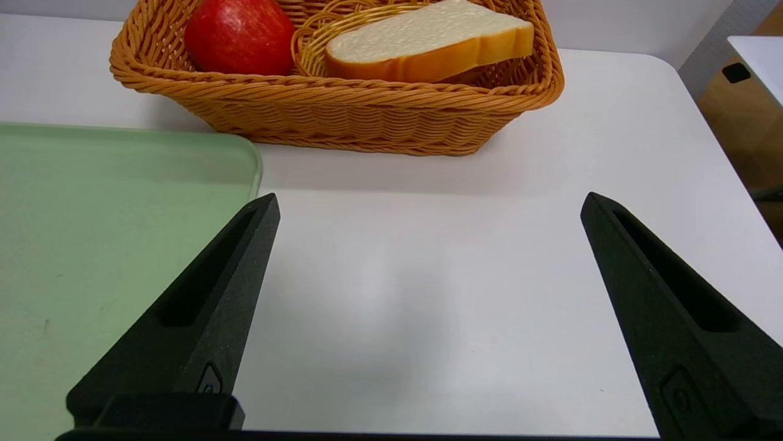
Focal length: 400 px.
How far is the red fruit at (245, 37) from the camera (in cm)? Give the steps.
Real size ≈ 7.5 cm
Edge pixels: (184, 37), (291, 37)
Size in pixels = 291 − 184 = 107 px
Distance = focal length × real size / size in pixels = 400 × 7.5 / 107 = 28.0 cm
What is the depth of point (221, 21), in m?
0.273
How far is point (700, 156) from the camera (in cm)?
36.6
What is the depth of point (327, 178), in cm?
32.3
